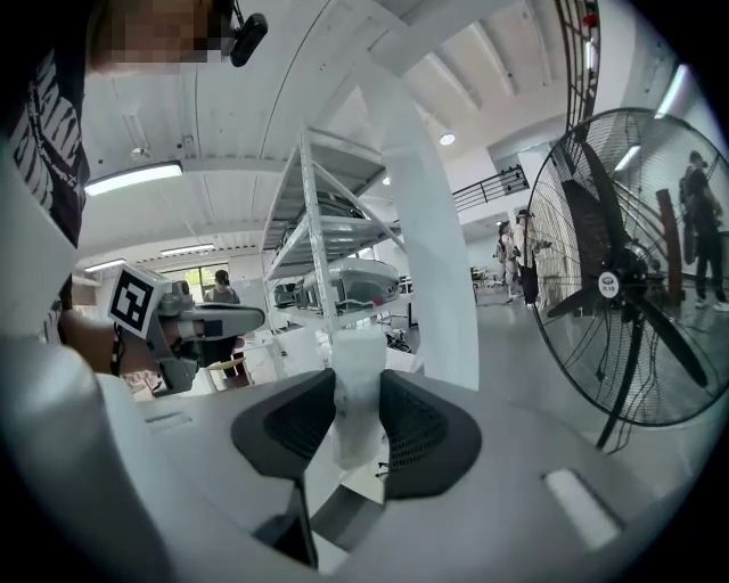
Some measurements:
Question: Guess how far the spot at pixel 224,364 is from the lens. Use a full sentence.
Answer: From the viewpoint of this photo, the spot at pixel 224,364 is 118.7 cm away.

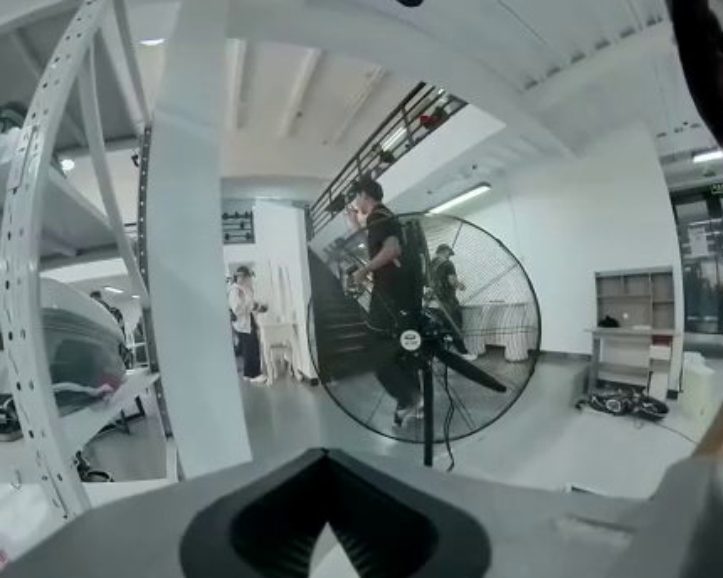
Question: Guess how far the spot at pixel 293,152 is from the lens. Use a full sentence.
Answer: From the viewpoint of this photo, the spot at pixel 293,152 is 552.5 cm away.

